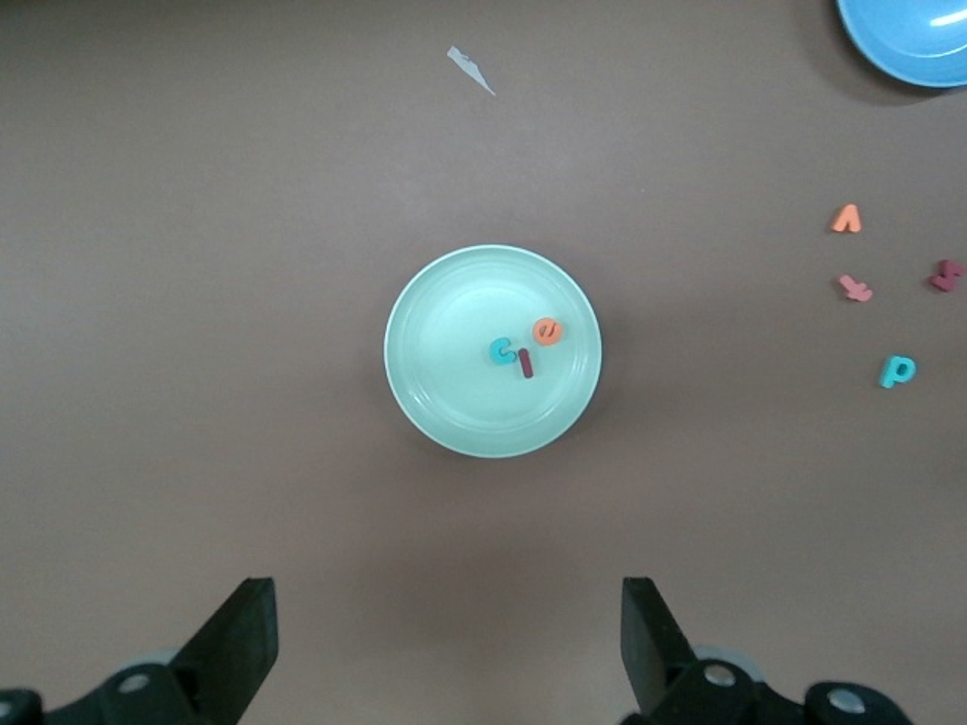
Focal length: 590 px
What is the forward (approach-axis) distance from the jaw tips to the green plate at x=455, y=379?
39.7 centimetres ahead.
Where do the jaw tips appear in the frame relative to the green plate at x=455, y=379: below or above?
In the frame, the jaw tips are below the green plate at x=455, y=379.
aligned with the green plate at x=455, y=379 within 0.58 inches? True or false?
False.
